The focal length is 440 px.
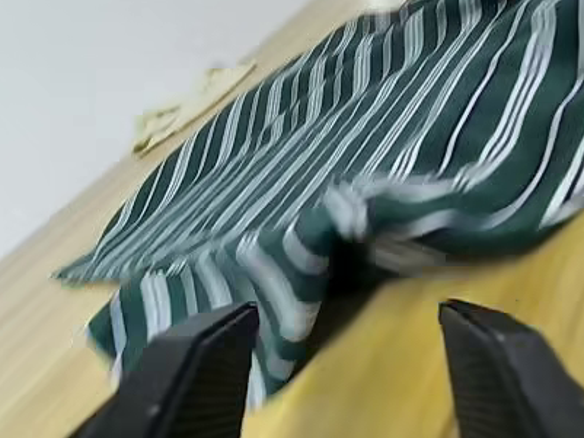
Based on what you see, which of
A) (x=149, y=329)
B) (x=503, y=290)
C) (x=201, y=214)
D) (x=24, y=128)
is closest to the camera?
(x=503, y=290)

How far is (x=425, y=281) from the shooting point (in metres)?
0.147

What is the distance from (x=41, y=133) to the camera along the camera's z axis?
2.107 ft

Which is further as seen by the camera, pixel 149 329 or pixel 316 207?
pixel 149 329

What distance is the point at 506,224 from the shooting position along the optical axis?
136 mm

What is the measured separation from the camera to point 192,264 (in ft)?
0.619

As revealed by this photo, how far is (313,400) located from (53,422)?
142 mm

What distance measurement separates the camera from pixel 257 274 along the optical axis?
0.150 meters

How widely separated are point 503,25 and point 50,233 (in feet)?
1.678

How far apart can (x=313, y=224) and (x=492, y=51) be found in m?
0.168

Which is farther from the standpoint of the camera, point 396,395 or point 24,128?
point 24,128

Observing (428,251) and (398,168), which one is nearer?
(428,251)

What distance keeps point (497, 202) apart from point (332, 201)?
0.056 meters

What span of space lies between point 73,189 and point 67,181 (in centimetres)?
1.3

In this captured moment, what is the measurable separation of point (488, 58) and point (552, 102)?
71 millimetres

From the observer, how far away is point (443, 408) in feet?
0.360

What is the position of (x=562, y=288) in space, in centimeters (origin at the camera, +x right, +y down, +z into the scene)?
(7.7, 2.0, 11.7)

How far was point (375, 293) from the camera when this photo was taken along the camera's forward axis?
6.15 inches

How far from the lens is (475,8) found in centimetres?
29.7

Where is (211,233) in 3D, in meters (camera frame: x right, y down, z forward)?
(-0.048, 0.009, 0.272)

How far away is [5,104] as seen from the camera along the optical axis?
61.7 cm

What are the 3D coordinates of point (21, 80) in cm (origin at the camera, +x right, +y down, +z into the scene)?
(-34.6, -17.5, 62.7)

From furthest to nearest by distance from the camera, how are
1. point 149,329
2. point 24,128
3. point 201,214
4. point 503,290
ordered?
1. point 24,128
2. point 201,214
3. point 149,329
4. point 503,290
